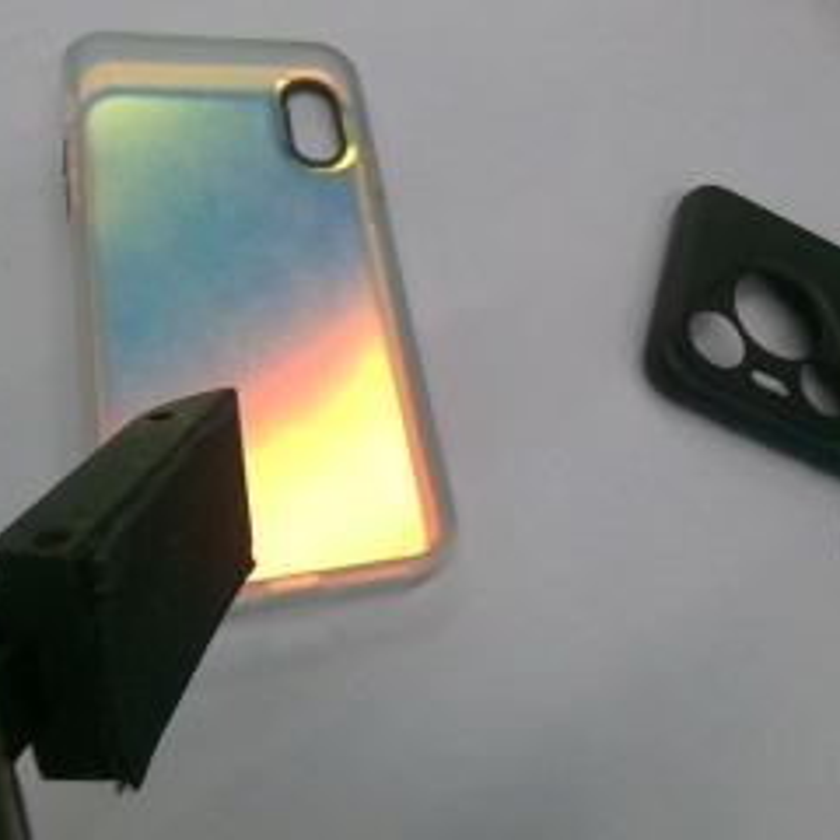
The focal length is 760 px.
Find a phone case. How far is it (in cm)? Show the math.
Position in the image: (243, 295)
Edge pixels: (89, 330), (401, 286)
Apparent size = √((401 - 89)² + (330 - 286)²) = 315 px
Physical size ≈ 7.5 cm
Distance = focal length · physical size / apparent size = 760 · 7.5 / 315 = 18.1 cm
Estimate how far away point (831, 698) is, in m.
0.189
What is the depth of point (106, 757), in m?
0.070
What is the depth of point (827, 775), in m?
0.181
